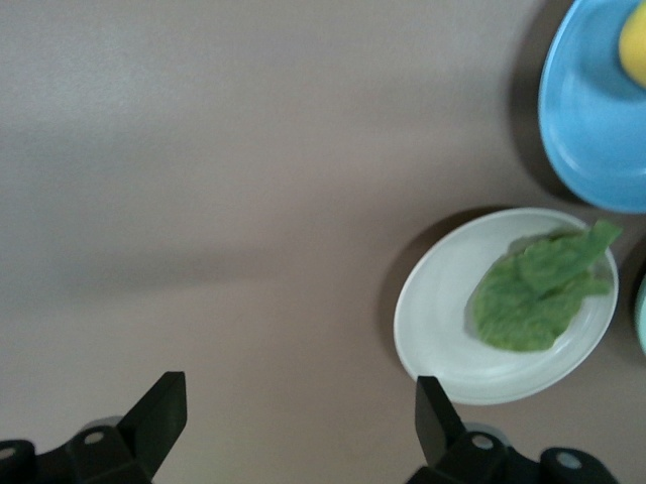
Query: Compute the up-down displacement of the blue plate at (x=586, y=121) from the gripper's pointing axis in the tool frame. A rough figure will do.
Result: Up by 15 cm.
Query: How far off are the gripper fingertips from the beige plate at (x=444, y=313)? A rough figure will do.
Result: ~23 cm.
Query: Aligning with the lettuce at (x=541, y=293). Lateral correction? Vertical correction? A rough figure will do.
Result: Right by 20 cm, up by 0 cm.
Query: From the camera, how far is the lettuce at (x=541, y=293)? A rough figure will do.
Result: ~35 cm.
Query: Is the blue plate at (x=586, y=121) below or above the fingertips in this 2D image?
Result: Above.
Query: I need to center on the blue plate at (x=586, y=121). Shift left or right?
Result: Right.
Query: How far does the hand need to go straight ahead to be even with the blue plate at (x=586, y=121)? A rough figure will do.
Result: ~15 cm.
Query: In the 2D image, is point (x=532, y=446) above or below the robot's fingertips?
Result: Below.
